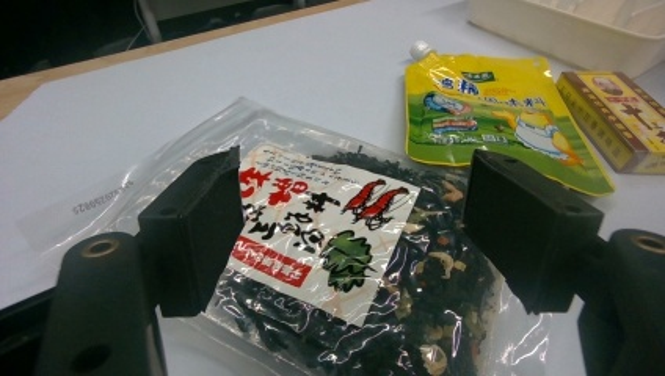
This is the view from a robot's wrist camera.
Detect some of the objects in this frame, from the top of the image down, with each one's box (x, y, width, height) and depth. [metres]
1. white plastic tray: [469, 0, 196, 78]; 0.328 m
2. yellow spout pouch: [405, 52, 208, 144]; 0.290 m
3. yellow and brown box: [557, 72, 108, 102]; 0.276 m
4. clear plastic food bag: [22, 99, 527, 275]; 0.167 m

